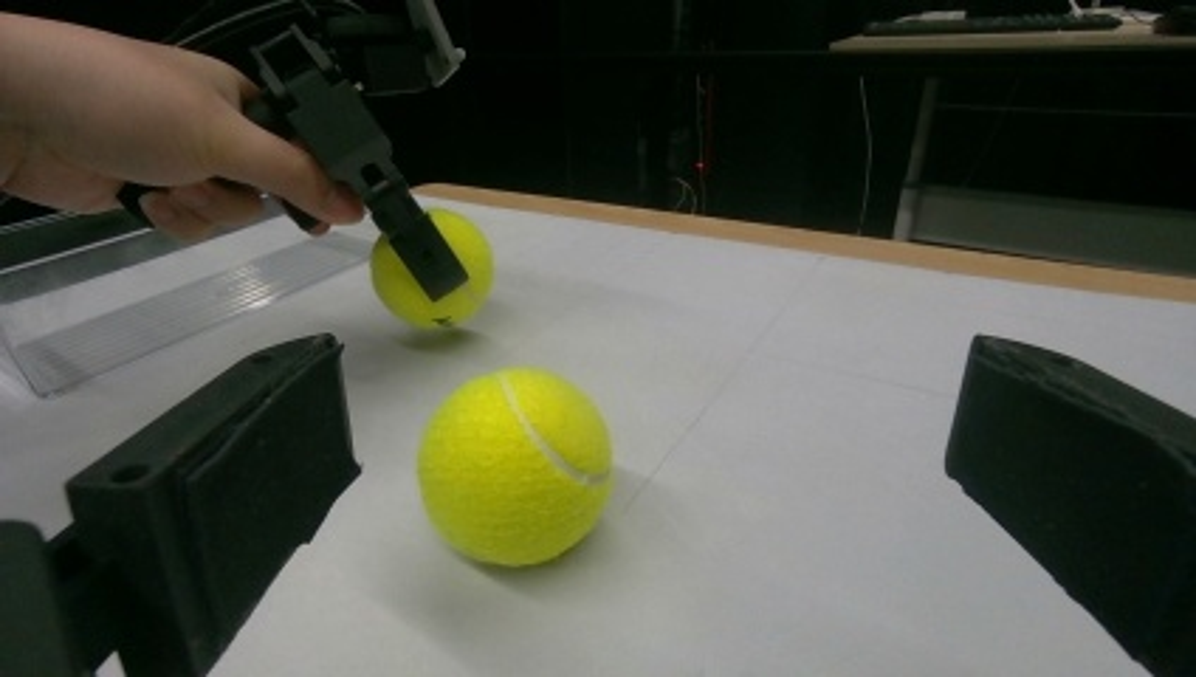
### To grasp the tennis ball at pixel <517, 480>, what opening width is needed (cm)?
About 6.1 centimetres

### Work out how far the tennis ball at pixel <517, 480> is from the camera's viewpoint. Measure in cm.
About 18.1 centimetres

